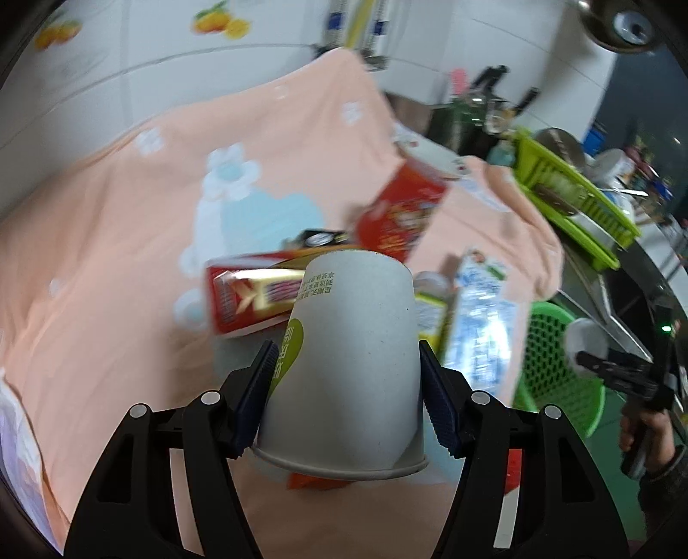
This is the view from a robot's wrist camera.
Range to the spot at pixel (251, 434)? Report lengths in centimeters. Depth: 7.5 cm.
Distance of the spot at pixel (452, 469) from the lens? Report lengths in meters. About 0.180 m from the camera.
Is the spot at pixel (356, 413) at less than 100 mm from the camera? Yes.
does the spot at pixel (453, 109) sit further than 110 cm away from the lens No.
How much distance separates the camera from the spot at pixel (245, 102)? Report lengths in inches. Around 12.9 in.
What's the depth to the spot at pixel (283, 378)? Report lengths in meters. Close to 0.088 m.
